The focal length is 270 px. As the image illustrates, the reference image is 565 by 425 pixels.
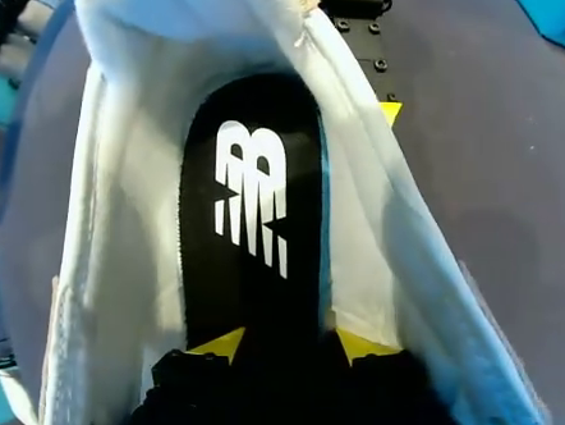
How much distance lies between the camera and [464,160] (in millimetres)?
123

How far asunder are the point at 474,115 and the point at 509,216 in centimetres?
6.3

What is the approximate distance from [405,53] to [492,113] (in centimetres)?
6.7

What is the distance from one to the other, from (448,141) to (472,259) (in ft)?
0.216

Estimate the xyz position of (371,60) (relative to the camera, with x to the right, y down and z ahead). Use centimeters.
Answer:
(3.5, -6.1, 9.1)

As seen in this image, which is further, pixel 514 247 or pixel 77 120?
pixel 77 120

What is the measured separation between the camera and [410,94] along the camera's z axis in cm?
13.2

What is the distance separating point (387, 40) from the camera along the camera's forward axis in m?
0.138

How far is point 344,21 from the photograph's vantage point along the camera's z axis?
0.300ft

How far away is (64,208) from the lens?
164 mm

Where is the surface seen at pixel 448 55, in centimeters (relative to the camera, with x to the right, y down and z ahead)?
(10.7, -10.6, 13.0)

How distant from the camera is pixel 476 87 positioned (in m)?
0.125

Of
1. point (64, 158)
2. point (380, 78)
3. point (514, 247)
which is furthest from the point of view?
point (64, 158)

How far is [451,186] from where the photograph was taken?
12.3 centimetres

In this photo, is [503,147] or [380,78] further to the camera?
[503,147]

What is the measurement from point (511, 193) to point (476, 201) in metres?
0.030

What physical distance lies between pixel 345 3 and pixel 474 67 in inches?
4.29

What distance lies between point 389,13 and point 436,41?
38mm

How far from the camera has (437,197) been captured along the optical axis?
0.124 meters

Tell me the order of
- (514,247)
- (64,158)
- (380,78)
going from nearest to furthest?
1. (380,78)
2. (514,247)
3. (64,158)

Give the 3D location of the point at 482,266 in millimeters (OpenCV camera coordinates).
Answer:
(109, 28, 115)

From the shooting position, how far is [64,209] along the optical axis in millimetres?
164

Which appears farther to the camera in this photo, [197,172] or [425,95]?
[425,95]
